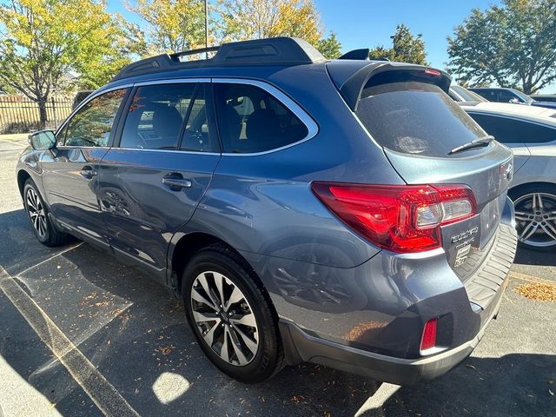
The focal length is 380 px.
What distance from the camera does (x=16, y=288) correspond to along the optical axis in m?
3.37

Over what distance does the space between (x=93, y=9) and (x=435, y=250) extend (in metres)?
21.1

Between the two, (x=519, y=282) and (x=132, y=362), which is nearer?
(x=132, y=362)

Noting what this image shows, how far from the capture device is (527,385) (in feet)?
7.37

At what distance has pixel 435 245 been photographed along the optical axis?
1608 millimetres

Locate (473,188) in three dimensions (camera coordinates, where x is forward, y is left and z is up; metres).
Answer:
(1.77, -0.92, 0.10)

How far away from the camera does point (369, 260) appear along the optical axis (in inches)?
61.5

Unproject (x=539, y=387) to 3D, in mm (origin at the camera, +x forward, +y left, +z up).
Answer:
(2234, -1554, -1059)

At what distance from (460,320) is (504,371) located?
108cm

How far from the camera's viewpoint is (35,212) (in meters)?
4.38

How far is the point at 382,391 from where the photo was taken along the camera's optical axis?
2.20m

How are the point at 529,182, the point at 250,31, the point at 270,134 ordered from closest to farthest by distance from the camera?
the point at 270,134
the point at 529,182
the point at 250,31

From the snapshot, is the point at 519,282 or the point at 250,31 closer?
the point at 519,282

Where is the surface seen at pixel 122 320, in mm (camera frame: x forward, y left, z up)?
(2906, 1203, -861)

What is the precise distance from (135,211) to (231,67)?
1196mm

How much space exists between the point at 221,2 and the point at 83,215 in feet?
74.2

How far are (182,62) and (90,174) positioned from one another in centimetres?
122

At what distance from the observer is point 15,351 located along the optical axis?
2545mm

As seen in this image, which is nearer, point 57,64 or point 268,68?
point 268,68

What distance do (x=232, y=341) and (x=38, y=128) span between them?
2118cm

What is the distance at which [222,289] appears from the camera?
218cm

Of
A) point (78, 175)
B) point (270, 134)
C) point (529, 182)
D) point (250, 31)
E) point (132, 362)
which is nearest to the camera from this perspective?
point (270, 134)

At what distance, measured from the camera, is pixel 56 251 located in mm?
4211
